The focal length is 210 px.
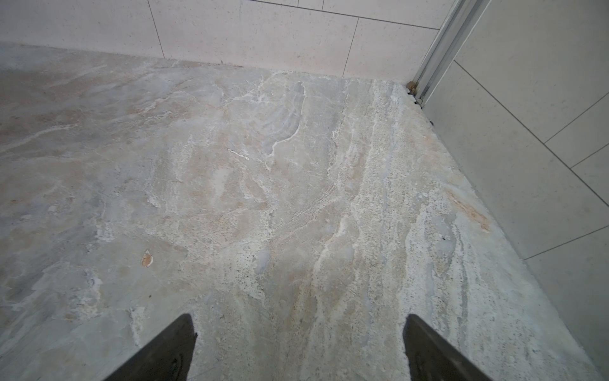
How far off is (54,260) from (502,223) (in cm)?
47.1

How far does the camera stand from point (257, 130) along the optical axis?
267 mm

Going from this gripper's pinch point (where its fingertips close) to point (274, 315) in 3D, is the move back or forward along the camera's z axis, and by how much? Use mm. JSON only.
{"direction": "forward", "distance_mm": 59}

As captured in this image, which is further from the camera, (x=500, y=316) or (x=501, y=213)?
(x=501, y=213)

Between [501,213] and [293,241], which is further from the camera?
[501,213]

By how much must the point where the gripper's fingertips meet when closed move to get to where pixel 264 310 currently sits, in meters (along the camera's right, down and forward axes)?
(-0.023, 0.023, 0.060)

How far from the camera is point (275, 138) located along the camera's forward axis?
0.868ft

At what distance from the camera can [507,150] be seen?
278 millimetres

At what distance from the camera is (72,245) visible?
0.163 meters

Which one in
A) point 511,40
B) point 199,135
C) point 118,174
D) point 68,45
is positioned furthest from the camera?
point 68,45

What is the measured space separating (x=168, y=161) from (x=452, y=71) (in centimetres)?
44.5

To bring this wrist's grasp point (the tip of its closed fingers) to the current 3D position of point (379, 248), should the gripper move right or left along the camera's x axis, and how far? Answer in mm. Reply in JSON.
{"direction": "right", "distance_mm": 77}

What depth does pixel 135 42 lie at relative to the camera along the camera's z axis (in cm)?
32.9

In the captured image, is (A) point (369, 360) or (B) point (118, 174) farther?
(B) point (118, 174)

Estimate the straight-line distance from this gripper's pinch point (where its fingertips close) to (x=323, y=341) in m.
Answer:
0.070

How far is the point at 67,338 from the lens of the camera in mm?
131

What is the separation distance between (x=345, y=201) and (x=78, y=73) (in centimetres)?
38.7

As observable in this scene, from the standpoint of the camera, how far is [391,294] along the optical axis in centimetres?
17.4

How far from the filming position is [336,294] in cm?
16.8

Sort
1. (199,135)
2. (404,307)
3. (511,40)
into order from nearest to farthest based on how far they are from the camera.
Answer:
(404,307)
(199,135)
(511,40)

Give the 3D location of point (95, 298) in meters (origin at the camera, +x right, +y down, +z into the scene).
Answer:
(-0.136, 0.061, 0.146)

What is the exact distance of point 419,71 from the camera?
0.397 m

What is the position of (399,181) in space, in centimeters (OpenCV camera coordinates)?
(12.2, -2.2, 24.8)

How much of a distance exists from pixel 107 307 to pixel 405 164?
0.312 m

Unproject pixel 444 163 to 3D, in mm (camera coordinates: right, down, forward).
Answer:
(196, -47, 278)

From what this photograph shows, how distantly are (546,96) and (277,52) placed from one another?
361 millimetres

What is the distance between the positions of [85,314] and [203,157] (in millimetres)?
151
